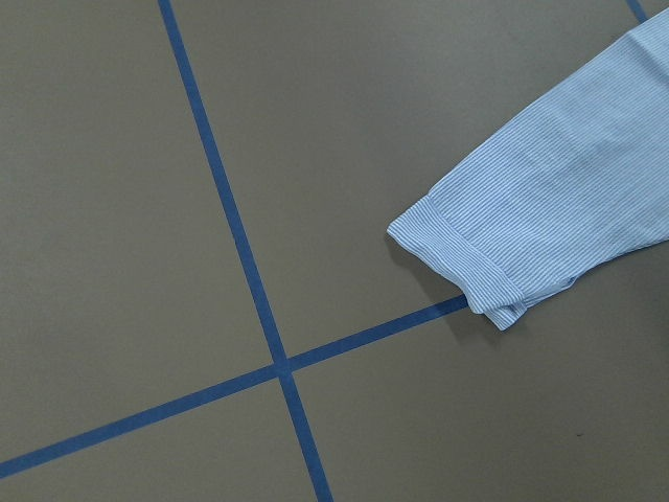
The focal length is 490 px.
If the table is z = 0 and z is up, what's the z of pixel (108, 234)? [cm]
0.0 centimetres.
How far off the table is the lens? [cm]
35.9 centimetres.
